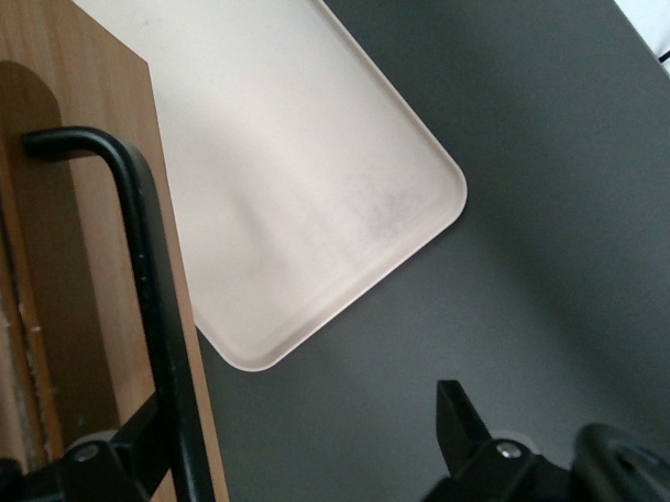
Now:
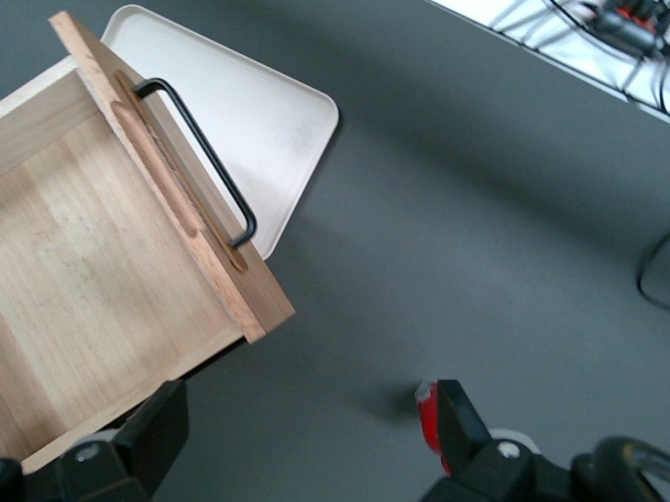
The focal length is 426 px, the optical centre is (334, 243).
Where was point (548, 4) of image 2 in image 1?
out of view
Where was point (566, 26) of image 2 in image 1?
out of view
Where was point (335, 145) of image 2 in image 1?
[434, 248]
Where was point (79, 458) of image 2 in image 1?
on the gripper
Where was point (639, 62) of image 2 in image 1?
out of view
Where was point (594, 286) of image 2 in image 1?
out of view
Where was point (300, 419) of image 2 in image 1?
out of view
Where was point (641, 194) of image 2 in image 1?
out of view
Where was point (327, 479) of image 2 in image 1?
out of view
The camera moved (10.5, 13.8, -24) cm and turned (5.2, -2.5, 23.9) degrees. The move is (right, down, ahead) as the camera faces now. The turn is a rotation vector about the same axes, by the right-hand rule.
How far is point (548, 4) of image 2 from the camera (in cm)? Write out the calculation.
Match in image 1: out of view, so can't triangulate
Depth ≈ 58.6 cm
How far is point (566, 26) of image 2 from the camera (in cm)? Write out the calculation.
Match in image 1: out of view, so can't triangulate
Depth ≈ 58.4 cm
